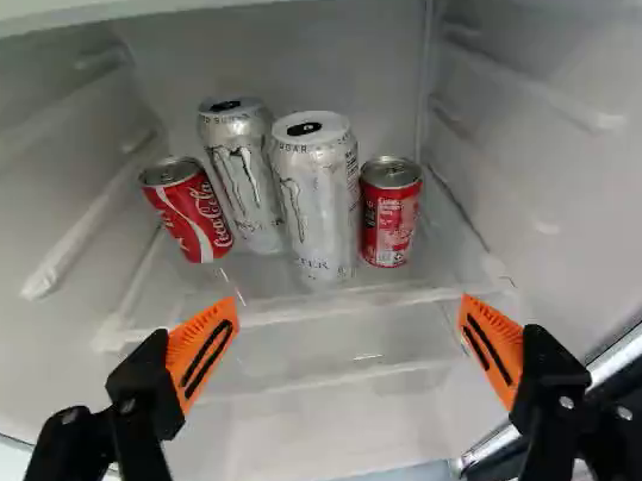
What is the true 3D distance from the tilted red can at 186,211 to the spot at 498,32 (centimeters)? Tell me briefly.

Looks like 33.2cm.

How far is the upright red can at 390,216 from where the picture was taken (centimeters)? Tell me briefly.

Roughly 25.2cm.

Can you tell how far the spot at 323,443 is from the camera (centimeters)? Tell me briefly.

Maybe 50.4cm.

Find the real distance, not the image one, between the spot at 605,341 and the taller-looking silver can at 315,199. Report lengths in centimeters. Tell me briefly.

About 23.2cm apart.

